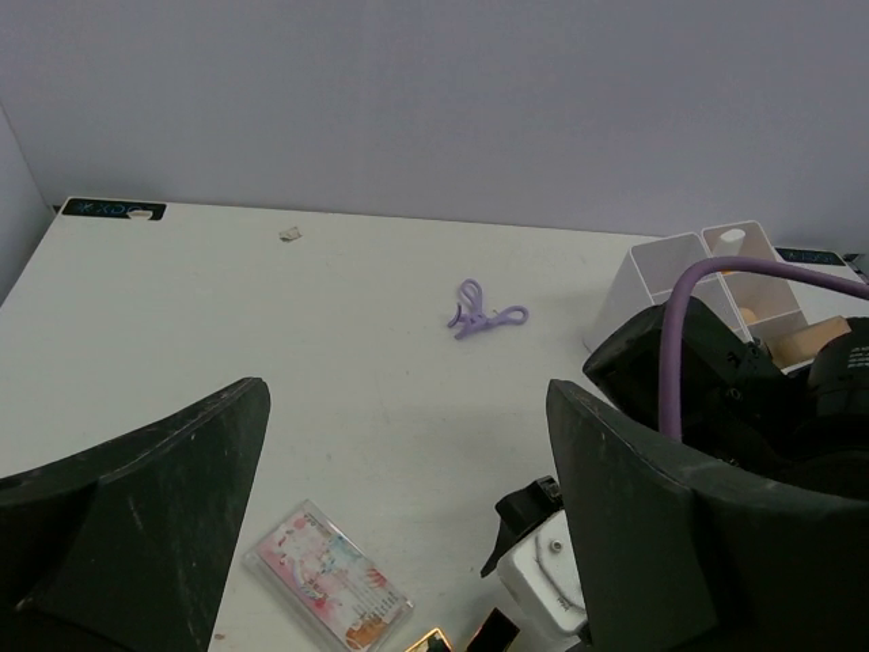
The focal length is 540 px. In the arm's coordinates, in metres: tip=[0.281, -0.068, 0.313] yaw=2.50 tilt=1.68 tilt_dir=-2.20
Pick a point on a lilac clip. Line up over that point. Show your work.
Lilac clip: at (475, 322)
Where the gripper would land: below the picture
Error right in the picture ≈ 0.108 m
Error up in the picture ≈ 0.330 m
Picture right, in the arm's axes = (cos(yaw), sin(yaw)) = (cos(2.50), sin(2.50)) = (-0.801, 0.598)
Picture up, in the arm's axes = (-sin(yaw), cos(yaw)) = (-0.598, -0.801)
Move = error right · picture right + error up · picture up = 0.108 · (-0.801, 0.598) + 0.330 · (-0.598, -0.801) = (-0.284, -0.200) m
New position = tip + move = (0.281, -0.068) + (-0.284, -0.200) = (-0.003, -0.268) m
Distance to move = √((-0.284)² + (-0.200)²) = 0.347 m
Lined up before moving (within 0.02 m)? 0.347 ≥ 0.02, so no
